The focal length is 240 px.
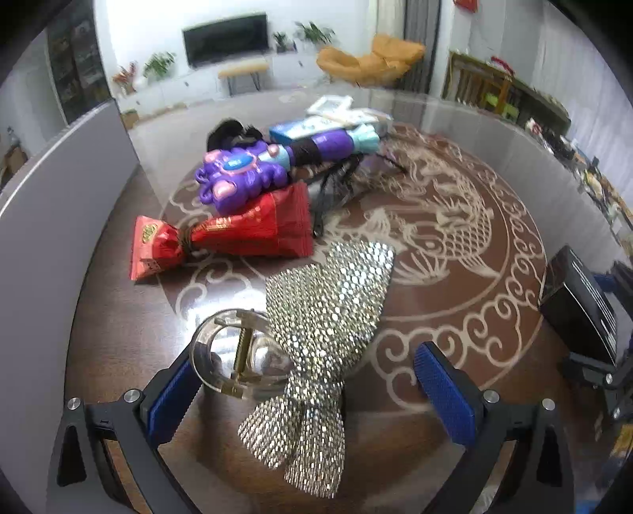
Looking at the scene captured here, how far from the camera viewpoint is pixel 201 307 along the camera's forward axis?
13.1 cm

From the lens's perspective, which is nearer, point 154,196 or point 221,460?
point 221,460

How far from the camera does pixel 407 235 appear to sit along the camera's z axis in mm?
160

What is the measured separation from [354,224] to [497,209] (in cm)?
15.8

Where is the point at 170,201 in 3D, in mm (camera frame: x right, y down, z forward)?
(-125, -65, 186)

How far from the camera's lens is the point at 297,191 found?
0.470 ft

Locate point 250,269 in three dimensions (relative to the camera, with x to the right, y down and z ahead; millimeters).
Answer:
(-37, -3, 145)

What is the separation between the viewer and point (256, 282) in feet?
0.458

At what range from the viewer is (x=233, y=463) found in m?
0.086

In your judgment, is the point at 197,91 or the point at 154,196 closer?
the point at 154,196

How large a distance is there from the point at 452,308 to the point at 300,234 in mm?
102

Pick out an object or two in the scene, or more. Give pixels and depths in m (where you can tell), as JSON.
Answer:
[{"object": "sparkly rhinestone bow hair clip", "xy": [325, 328], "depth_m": 0.087}, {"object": "purple toy wand", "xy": [261, 166], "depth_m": 0.134}, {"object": "clear round clasp", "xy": [237, 364]}, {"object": "red snack packet", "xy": [237, 233], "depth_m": 0.130}, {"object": "grey panel", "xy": [52, 190]}]

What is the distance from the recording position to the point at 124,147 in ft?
0.620

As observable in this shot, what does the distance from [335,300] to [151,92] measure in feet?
9.803

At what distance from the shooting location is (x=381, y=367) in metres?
0.113

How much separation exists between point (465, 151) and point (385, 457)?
34.4cm

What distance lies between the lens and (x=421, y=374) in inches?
3.95

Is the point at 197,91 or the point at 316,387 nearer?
the point at 316,387
